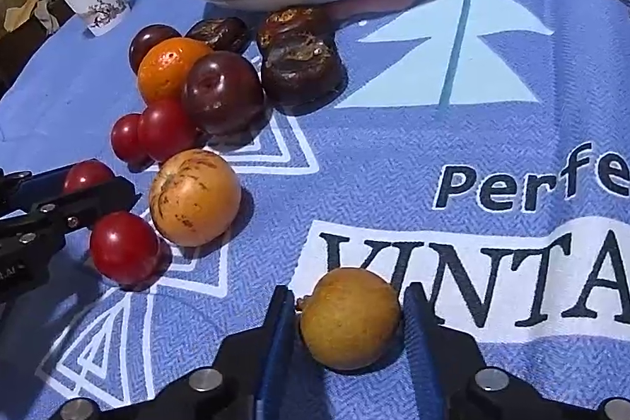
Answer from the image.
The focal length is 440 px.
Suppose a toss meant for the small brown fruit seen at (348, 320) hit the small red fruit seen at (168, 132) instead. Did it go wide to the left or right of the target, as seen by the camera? left
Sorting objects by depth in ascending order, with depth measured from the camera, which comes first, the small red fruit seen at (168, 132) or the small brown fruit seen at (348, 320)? the small brown fruit
